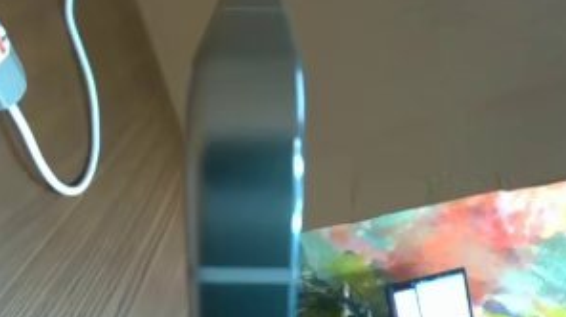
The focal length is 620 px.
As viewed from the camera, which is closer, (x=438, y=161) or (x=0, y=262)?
(x=0, y=262)

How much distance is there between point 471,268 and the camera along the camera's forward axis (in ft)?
8.828

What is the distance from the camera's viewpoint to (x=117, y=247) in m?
0.639

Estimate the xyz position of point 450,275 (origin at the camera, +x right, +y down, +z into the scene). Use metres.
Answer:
(0.701, 0.501, 2.628)

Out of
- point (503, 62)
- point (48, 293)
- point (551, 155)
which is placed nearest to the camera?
point (48, 293)

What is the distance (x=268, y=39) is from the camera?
0.064 metres

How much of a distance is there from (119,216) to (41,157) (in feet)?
0.465

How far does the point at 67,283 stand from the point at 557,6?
706mm

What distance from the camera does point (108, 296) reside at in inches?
23.53

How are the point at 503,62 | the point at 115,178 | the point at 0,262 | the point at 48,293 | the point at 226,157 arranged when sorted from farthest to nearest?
the point at 503,62 > the point at 115,178 > the point at 48,293 > the point at 0,262 > the point at 226,157

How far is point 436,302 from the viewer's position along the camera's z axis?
8.652 ft

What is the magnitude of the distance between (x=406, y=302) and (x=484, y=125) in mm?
1846

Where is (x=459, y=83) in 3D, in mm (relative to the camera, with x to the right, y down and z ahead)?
(245, -103, 893)

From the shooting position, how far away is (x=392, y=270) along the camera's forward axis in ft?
8.798

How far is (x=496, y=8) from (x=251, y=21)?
851 millimetres

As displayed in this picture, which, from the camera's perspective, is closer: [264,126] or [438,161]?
[264,126]

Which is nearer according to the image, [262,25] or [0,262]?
[262,25]

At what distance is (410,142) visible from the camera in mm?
931

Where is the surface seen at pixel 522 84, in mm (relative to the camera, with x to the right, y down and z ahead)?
(332, -100, 896)

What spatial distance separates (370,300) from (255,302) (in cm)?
265.0

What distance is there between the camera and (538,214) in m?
2.616

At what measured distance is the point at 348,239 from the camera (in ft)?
8.630
